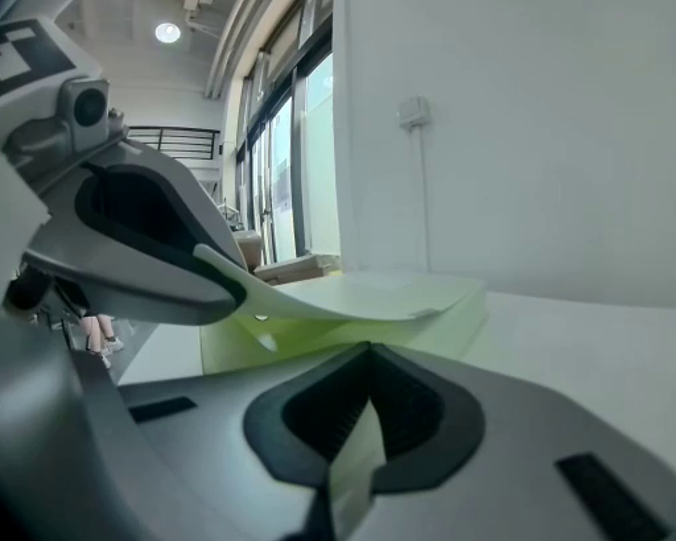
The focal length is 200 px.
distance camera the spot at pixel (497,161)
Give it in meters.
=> From the viewpoint of this photo, the spot at pixel (497,161) is 0.31 meters away.
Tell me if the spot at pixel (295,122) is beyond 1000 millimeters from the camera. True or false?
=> true
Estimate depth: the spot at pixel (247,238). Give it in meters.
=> The depth of the spot at pixel (247,238) is 0.86 meters.
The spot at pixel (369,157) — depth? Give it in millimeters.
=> The spot at pixel (369,157) appears at a camera distance of 613 millimeters.
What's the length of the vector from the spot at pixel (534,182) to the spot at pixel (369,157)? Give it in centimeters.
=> A straight line from the spot at pixel (534,182) to the spot at pixel (369,157) would be 51 centimeters long.
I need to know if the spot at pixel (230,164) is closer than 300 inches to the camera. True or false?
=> true
